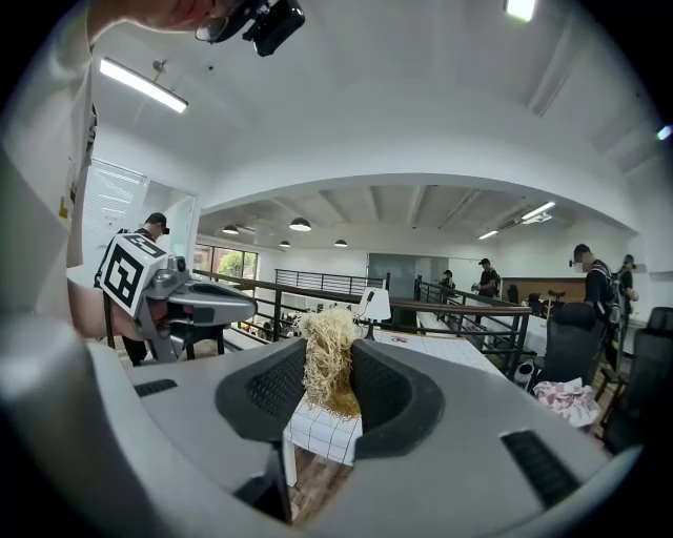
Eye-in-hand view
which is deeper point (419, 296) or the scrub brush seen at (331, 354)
Point (419, 296).
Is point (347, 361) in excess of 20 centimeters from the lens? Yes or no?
No.
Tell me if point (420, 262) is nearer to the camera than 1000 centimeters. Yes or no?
Yes.
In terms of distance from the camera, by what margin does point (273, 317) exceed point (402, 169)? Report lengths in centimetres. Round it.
49 centimeters.
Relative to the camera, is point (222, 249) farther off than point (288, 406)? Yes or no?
Yes.
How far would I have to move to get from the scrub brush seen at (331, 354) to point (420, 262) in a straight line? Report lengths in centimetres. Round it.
654 centimeters.
